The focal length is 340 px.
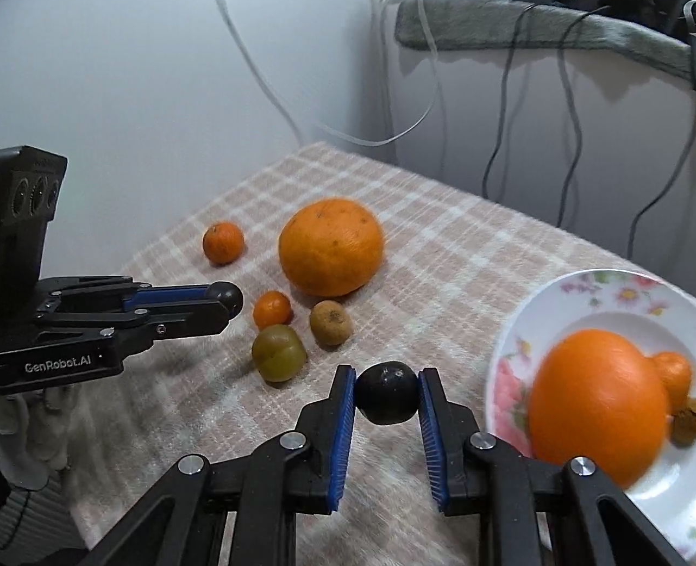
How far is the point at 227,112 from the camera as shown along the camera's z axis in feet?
1.165

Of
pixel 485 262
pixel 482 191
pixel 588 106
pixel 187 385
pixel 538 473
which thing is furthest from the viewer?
pixel 482 191

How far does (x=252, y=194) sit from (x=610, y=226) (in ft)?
1.536

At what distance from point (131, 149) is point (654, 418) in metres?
0.459

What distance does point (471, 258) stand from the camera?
0.240 m

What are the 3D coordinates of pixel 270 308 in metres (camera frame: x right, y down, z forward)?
(-0.052, 0.016, 0.220)

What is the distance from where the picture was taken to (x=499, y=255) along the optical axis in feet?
0.779

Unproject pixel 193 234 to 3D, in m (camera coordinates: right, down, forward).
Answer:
(-0.171, -0.053, 0.339)

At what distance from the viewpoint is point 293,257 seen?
214mm

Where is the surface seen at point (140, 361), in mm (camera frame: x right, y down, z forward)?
(-166, 60, 224)

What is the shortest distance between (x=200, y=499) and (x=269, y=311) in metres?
0.167

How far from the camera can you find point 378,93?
19.80 inches

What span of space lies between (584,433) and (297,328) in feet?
0.596

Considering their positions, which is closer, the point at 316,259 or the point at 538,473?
the point at 538,473

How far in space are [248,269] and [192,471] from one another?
225 mm

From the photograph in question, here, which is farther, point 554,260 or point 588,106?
point 588,106

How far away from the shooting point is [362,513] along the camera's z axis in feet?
0.435

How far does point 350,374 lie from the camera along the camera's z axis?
11.6cm

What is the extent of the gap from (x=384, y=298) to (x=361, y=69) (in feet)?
1.372

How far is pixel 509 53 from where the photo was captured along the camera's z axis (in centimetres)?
31.4

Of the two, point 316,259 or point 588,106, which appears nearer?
point 316,259

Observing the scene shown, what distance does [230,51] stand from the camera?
0.313 meters

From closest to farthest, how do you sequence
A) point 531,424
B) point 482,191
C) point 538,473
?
point 538,473, point 531,424, point 482,191
